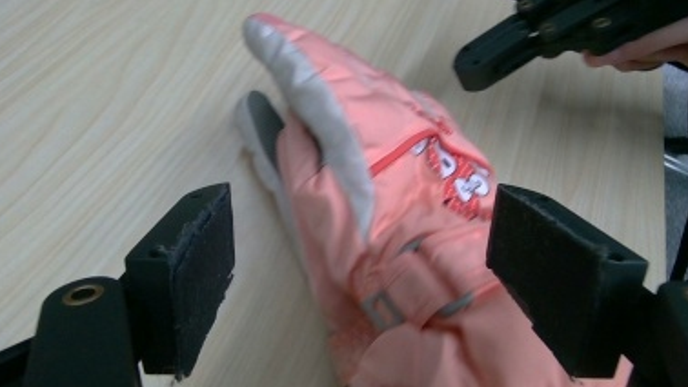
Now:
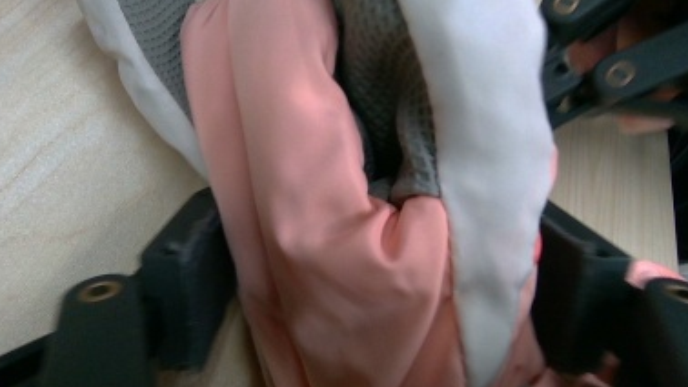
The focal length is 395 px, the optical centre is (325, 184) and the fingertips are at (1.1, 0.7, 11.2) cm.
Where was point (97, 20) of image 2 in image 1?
[245, 142]
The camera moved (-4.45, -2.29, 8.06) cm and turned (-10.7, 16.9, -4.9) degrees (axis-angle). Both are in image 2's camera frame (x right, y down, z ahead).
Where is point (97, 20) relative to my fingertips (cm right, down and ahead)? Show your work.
In image 1: (245, 142)
Lens distortion: small, but the parallax is too slight for a reliable depth
Depth ≈ 7.9 cm
Right of the camera = (x - centre x) · depth / focal length = (97 - 325) · 7.9 / 395 = -4.6 cm
Down from the camera = (y - centre y) · depth / focal length = (20 - 184) · 7.9 / 395 = -3.3 cm
Offset = (right, down, depth) - fingertips = (-4.6, -3.3, 7.9) - (1.1, 0.7, 11.2) = (-5.7, -4.0, -3.3) cm
Between the fingers? no
